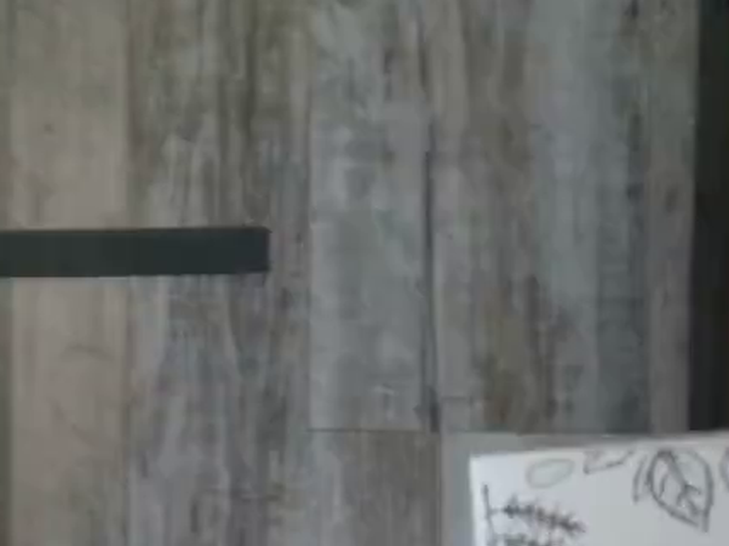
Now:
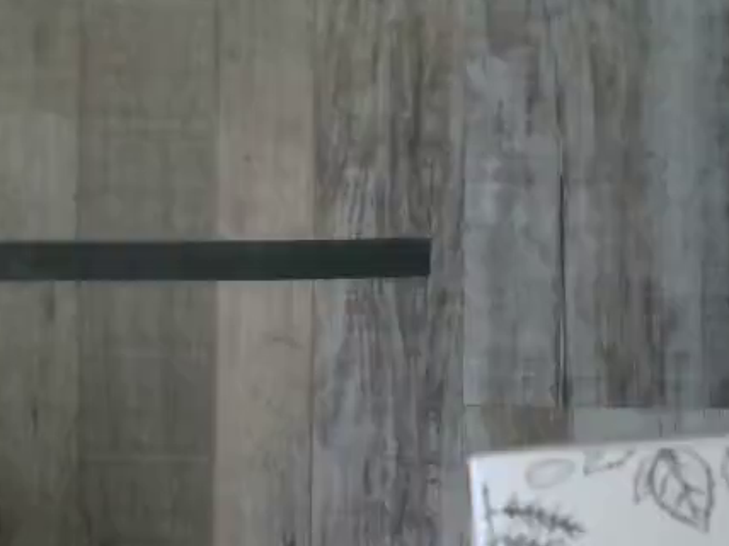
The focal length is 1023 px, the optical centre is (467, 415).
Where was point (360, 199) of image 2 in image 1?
[183, 179]
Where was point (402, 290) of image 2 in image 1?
[236, 289]
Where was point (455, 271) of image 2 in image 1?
[300, 267]
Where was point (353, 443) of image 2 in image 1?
[177, 474]
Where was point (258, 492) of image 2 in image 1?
[62, 534]
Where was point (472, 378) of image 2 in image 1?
[321, 396]
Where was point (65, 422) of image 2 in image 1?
out of view
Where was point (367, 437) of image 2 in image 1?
[194, 468]
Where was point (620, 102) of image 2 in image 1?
[498, 62]
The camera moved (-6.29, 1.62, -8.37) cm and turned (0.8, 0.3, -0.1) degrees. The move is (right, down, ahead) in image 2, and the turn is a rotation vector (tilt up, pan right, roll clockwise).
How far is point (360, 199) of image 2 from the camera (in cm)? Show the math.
In image 1: (183, 179)
Lens distortion: small
Without the rotation = (183, 179) rotated by (-0.8, -0.3, 0.1) degrees = (179, 193)
Parallax in x = 179 - 360 = -181 px
Pixels from centre = 179 - 467 = -288 px
Depth = (focal length * move right - pixels from centre * move ahead) / parallax = (1023 * (-6.29) - (-288) * (-8.37)) / (-181) = (-6434.67 - 2410.56) / (-181) = -8845.23 / (-181) = 48.9 cm
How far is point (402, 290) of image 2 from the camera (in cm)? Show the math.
In image 1: (236, 289)
Lens distortion: small
Without the rotation = (236, 289) rotated by (-0.8, -0.3, 0.1) degrees = (231, 303)
Parallax in x = 231 - 402 = -171 px
Pixels from centre = 231 - 467 = -236 px
Depth = (focal length * move right - pixels from centre * move ahead) / parallax = (1023 * (-6.29) - (-236) * (-8.37)) / (-171) = (-6434.67 - 1975.32) / (-171) = -8409.99 / (-171) = 49.2 cm
